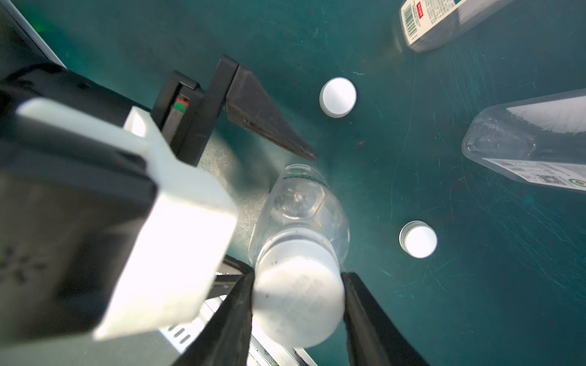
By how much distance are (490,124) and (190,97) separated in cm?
28.0

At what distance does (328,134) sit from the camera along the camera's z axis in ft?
0.806

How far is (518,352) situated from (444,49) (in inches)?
15.05

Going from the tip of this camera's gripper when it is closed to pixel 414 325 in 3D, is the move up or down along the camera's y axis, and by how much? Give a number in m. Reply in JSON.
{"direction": "down", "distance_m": 0.139}

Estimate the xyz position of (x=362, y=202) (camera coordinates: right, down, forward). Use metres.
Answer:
(0.086, 0.035, 0.254)

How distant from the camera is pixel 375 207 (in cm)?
25.5

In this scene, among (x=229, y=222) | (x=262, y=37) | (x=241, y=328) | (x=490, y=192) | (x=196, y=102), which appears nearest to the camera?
(x=229, y=222)

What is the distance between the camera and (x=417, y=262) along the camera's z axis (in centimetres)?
26.3

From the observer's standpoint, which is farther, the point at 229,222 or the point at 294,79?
the point at 294,79

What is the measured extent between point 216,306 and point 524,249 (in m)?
0.402

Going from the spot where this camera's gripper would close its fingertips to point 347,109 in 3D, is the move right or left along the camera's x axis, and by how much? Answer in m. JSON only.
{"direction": "right", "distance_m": 0.061}

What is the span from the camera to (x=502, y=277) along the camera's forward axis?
26.6cm

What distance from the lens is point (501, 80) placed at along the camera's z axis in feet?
0.792

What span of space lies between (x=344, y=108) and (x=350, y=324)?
19.8 cm

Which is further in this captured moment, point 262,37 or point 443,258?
point 443,258

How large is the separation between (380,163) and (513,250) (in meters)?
0.205

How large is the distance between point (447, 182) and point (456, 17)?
164mm

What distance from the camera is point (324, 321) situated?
0.081 meters

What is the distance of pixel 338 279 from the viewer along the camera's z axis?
0.270 ft

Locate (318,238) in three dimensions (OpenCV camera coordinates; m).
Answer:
(0.012, 0.029, 0.095)

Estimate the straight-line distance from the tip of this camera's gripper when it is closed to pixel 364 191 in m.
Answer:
0.182

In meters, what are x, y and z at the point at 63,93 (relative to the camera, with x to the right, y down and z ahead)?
(-0.100, -0.032, 0.089)

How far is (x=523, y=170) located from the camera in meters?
0.206

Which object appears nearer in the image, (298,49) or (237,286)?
(237,286)

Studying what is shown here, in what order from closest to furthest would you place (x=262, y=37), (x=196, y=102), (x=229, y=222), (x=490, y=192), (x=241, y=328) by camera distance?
1. (x=229, y=222)
2. (x=241, y=328)
3. (x=196, y=102)
4. (x=262, y=37)
5. (x=490, y=192)

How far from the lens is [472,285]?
0.266 metres

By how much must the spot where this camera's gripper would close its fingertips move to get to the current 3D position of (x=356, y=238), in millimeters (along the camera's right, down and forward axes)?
(79, 27, 163)
